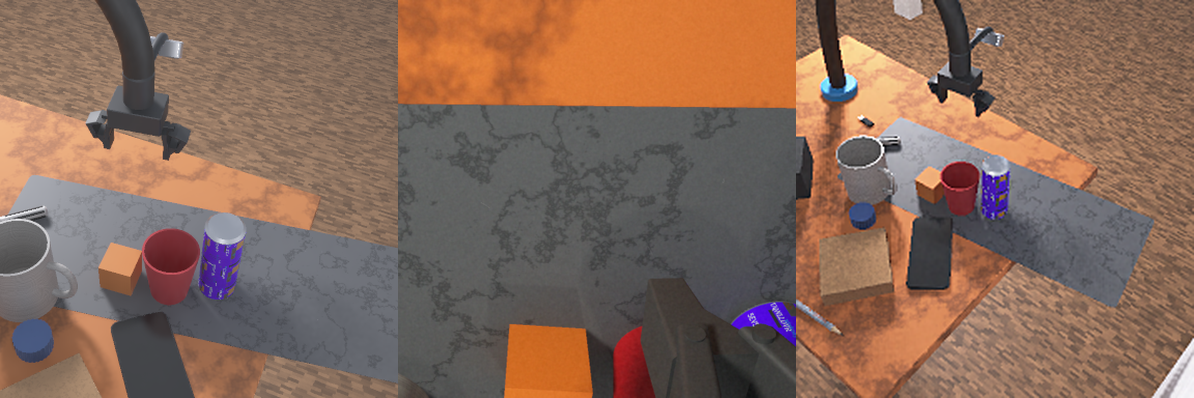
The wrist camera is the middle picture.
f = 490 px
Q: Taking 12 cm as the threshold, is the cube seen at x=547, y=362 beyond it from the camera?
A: yes
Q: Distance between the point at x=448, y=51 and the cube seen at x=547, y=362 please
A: 17.2 cm
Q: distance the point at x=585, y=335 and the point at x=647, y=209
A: 9.0 cm
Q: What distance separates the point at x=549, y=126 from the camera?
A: 23.0 cm
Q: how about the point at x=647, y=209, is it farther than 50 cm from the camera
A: no
